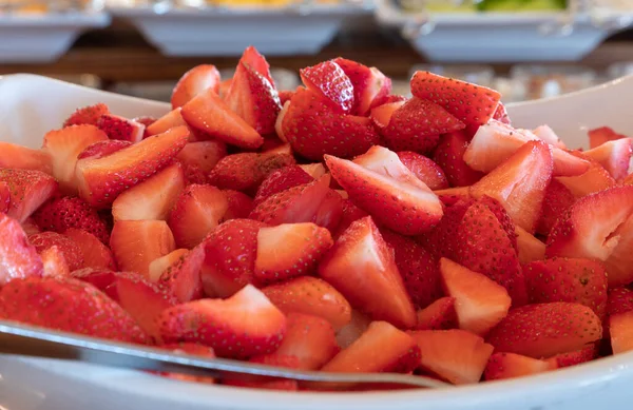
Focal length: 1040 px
Please determine whether the strawberry @ (227, 324) is closer to the camera than the surface at (627, 265). Answer yes or no.
yes

Give the depth of the surface at (261, 324) relative to the camera. Use mm. Tell me briefly.
Approximately 270 mm.

What distance is there between the strawberry @ (227, 324) and the surface at (359, 248) (mm)? Tell me briefly.
Roughly 50 mm.

How far from the camera would you say the surface at (24, 262) is (mm)? Tell me briefly.
Estimated at 287 mm.

Give me the depth of the surface at (359, 248). Use mm. Tell me briefly.
It's 299 mm away.

dist the surface at (261, 324) to the surface at (627, 265) (mm)? Tell me briefly.
Around 130 mm.

